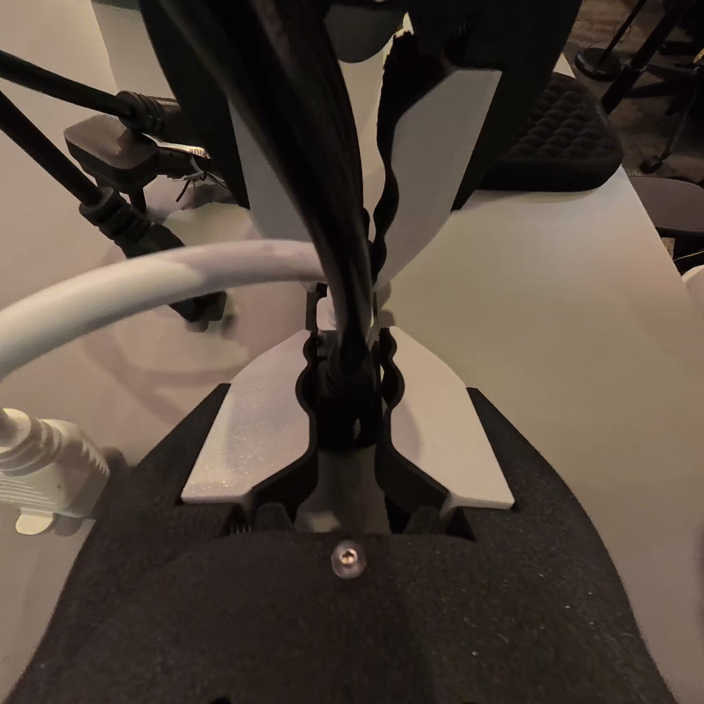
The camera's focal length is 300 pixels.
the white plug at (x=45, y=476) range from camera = 10 cm
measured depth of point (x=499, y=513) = 6 cm
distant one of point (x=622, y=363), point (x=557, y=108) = Point (x=557, y=108)
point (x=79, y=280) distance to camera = 5 cm
